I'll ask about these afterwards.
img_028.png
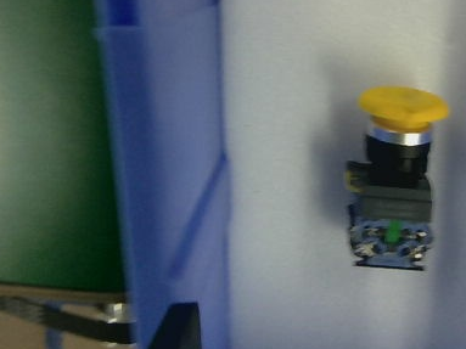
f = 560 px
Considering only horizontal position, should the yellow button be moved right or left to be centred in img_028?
left
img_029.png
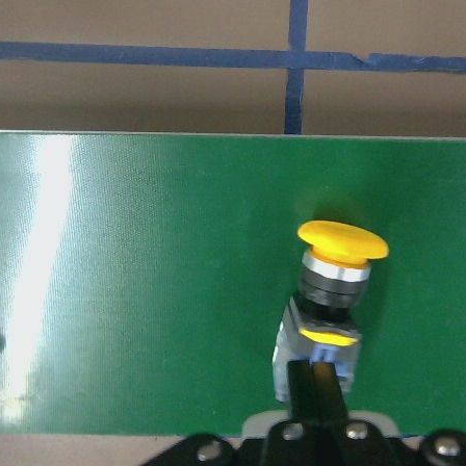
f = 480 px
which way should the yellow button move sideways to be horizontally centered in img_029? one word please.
left
